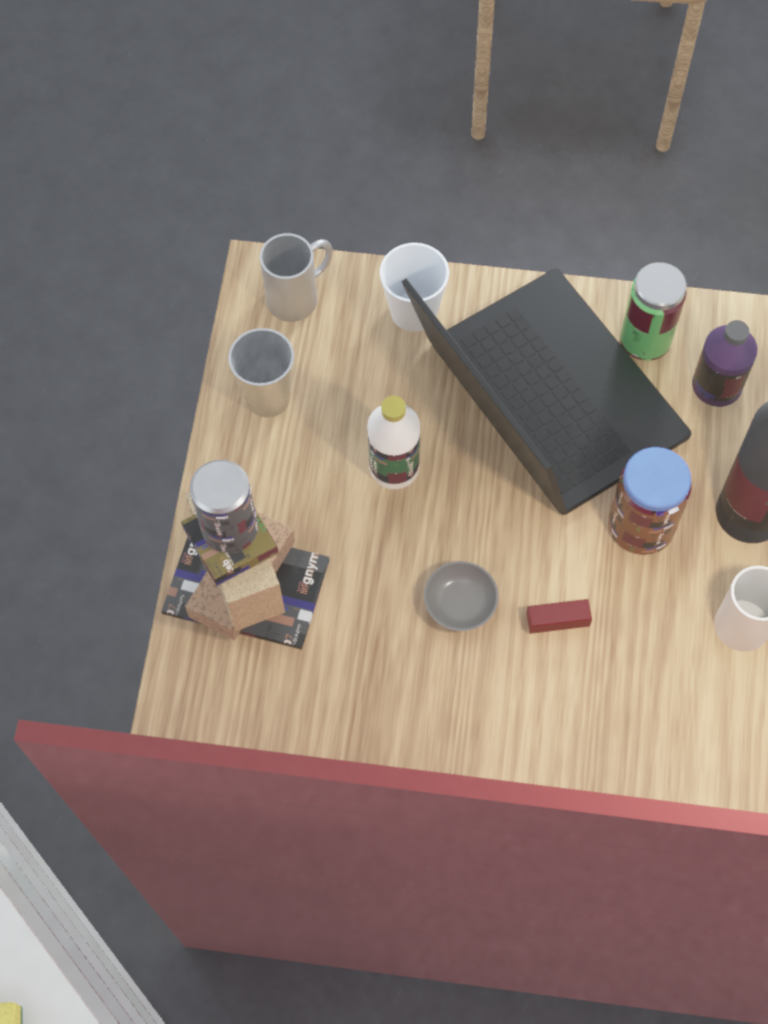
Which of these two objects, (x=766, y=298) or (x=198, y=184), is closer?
(x=766, y=298)

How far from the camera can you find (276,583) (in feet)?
6.05

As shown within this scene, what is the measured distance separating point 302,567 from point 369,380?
0.29 meters

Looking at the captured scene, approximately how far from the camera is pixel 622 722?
1.92 metres

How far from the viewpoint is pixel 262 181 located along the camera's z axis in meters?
3.21

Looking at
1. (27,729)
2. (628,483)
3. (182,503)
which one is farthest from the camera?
(182,503)

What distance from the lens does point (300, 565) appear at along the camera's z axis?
2.00 metres

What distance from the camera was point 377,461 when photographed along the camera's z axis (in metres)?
2.00

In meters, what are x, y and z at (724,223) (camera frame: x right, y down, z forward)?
(0.682, -0.578, 3.150)

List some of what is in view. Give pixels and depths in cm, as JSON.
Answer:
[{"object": "can", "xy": [224, 506], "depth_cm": 172.6}, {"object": "bowl", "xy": [461, 596], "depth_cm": 198.7}]

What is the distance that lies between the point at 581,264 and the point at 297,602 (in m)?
1.38

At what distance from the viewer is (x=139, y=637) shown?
280.7 cm

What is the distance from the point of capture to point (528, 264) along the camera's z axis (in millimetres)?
3117

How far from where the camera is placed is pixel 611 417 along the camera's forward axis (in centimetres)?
207.9

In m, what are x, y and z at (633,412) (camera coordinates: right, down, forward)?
(0.330, -0.132, 2.081)

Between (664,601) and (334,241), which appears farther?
(334,241)

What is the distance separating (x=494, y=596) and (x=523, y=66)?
1714 millimetres

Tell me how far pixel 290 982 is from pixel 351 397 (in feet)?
3.38
